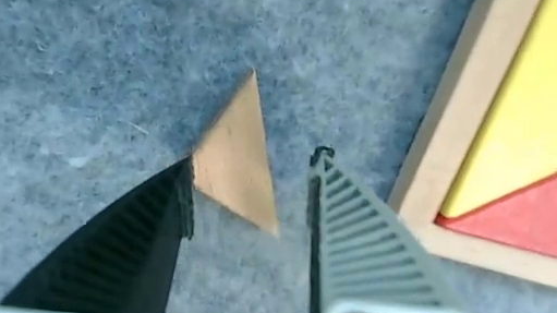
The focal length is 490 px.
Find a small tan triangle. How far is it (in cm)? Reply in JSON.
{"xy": [231, 159], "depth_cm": 13.1}
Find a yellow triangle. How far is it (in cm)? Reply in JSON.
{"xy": [511, 154], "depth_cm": 12.2}
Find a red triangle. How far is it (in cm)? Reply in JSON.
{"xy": [519, 219], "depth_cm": 12.8}
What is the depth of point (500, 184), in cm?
12.5
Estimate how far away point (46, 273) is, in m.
0.089
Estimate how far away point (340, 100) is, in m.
0.131
